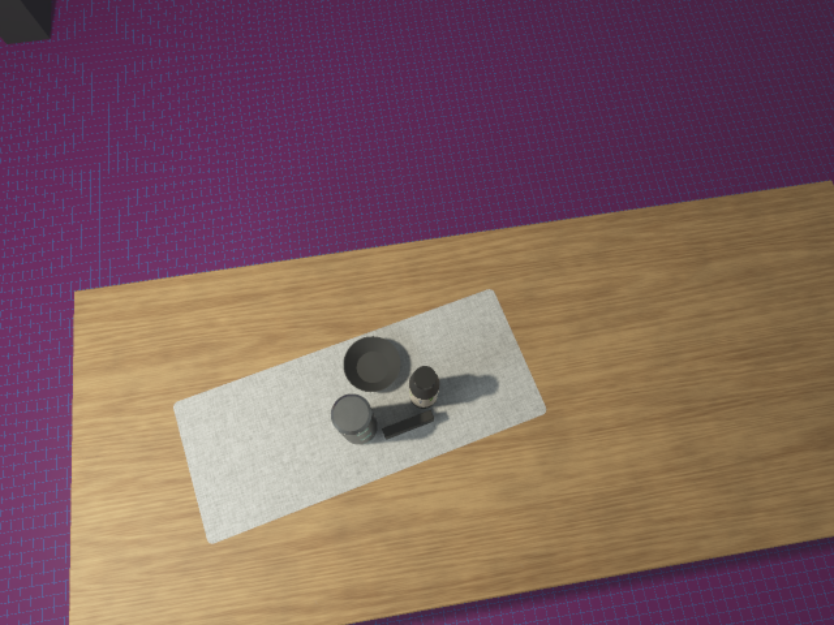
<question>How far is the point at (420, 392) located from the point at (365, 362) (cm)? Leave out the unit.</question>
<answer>14.7</answer>
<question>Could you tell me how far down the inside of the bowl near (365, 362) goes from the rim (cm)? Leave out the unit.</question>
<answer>2.2</answer>
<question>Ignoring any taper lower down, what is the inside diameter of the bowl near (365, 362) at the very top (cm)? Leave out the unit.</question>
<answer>8.4</answer>
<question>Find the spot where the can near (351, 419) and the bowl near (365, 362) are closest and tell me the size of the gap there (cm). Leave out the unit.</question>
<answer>2.3</answer>
